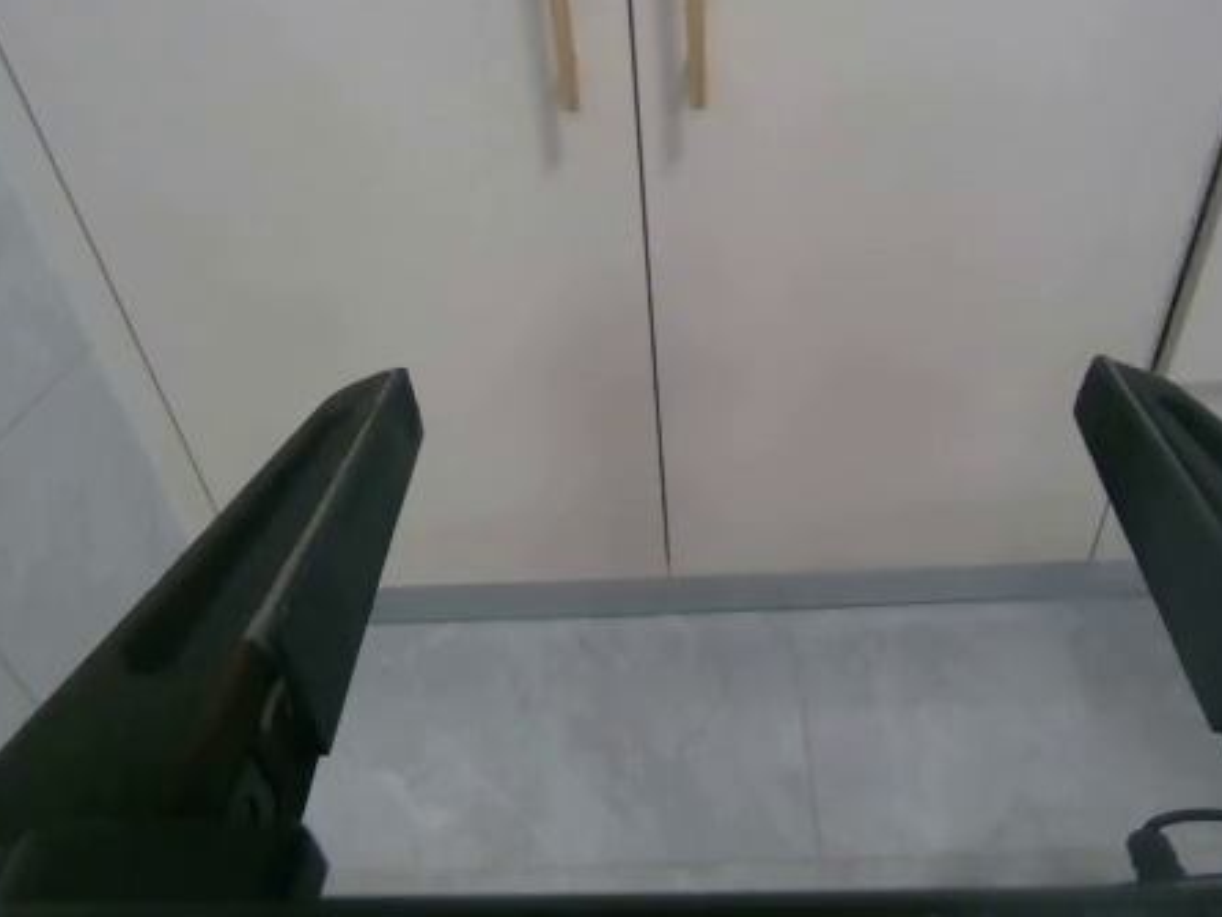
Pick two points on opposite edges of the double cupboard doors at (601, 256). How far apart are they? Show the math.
Actual size ≈ 76.7 cm
Edge pixels: (100, 256), (1182, 256)
Size in pixels = 1182 − 100 = 1082 px
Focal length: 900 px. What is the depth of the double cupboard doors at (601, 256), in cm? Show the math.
Distance from the camera = focal length × actual size ÷ size in pixels = 900 × 76.7 ÷ 1082 = 63.8 cm
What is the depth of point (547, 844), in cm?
78.4
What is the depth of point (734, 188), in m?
0.605
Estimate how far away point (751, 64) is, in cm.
55.4
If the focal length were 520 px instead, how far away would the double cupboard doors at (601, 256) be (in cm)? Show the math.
Distance from the camera = focal length × actual size ÷ size in pixels = 520 × 76.7 ÷ 1082 = 36.9 cm
